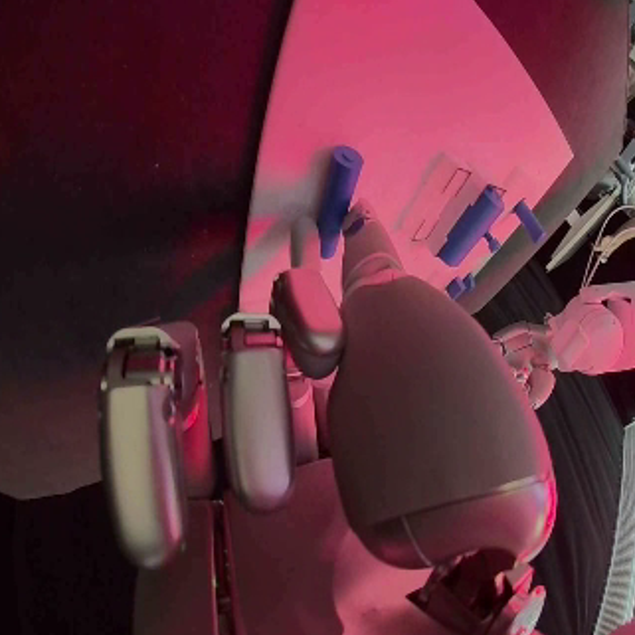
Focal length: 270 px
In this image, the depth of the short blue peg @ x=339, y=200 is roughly 11.2 centimeters.
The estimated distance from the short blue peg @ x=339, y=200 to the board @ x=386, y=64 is 5.2 centimeters.
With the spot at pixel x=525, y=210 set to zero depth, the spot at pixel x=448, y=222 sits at -4.3 centimeters.
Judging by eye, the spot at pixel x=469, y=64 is 9.6 centimeters from the camera.
